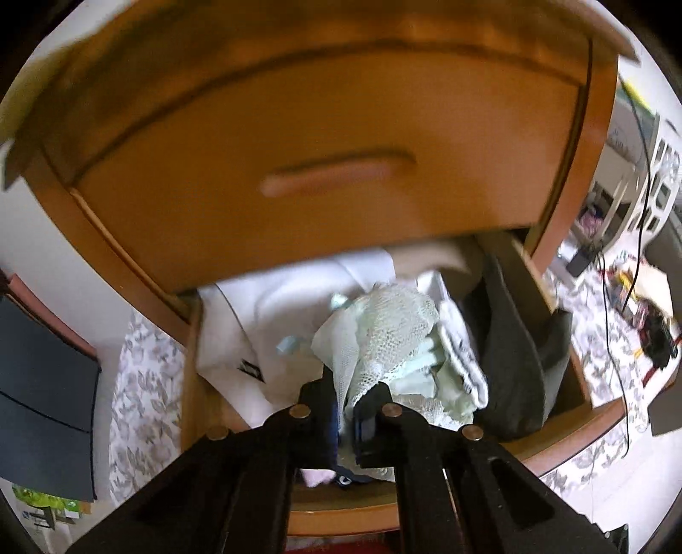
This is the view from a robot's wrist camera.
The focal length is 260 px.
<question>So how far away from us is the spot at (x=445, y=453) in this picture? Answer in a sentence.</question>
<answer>The distance from the camera to the spot at (x=445, y=453) is 0.060 m.</answer>
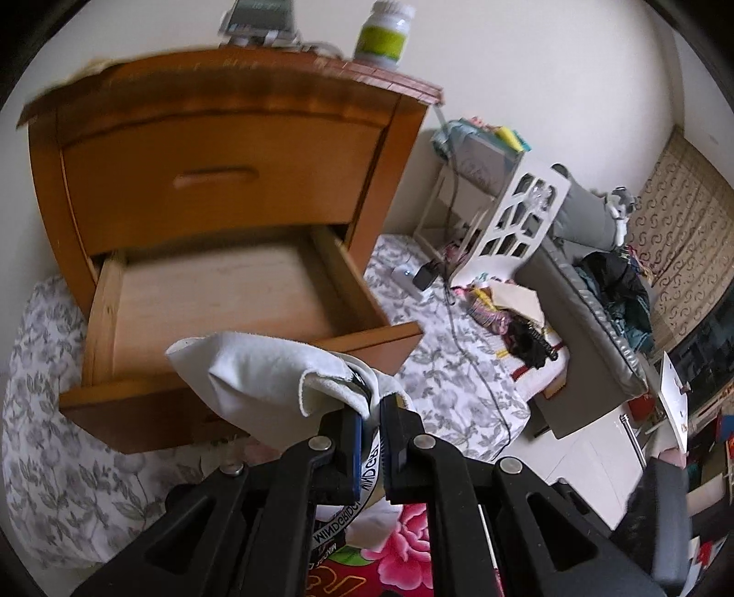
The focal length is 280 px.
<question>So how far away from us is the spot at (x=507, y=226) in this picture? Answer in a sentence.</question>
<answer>The distance from the camera to the spot at (x=507, y=226) is 0.757 m.</answer>
